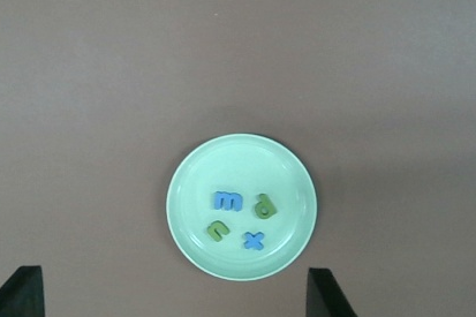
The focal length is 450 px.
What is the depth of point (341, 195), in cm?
61.8
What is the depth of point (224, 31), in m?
0.611
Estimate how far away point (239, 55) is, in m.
0.612
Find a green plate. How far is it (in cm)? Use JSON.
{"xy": [241, 201], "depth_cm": 61.6}
